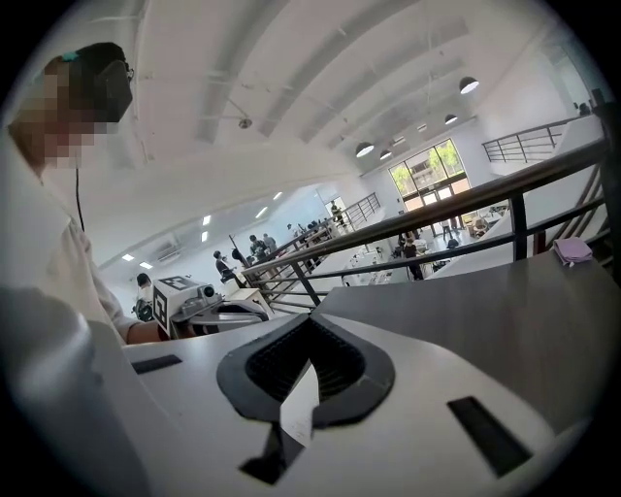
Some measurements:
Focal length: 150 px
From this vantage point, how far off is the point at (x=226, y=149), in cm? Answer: Looks like 260.8 cm.
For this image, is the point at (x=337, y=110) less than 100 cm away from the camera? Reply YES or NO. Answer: NO
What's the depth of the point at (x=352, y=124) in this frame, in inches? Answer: Looks like 162.6 in.
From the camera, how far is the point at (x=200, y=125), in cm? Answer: Estimated at 180.2 cm.
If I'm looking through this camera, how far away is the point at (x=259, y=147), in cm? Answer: Estimated at 318.4 cm.
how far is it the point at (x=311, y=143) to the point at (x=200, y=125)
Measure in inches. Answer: Somewhere around 139.7 in.
